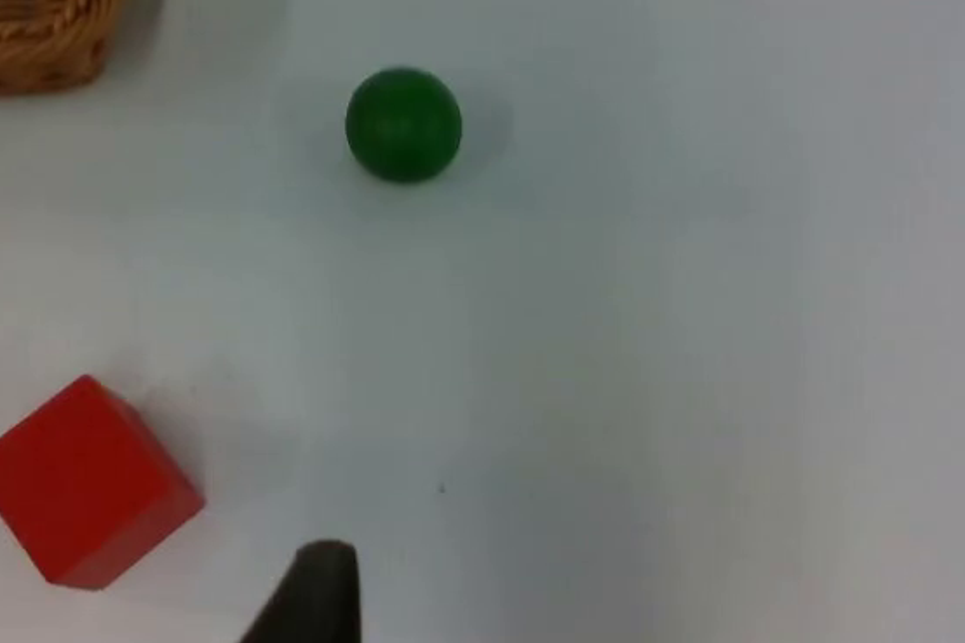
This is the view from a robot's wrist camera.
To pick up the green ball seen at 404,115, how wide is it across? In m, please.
Something like 0.042 m.
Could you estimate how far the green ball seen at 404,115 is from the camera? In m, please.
About 0.385 m from the camera.
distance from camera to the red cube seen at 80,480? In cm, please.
Depth: 33.4 cm.
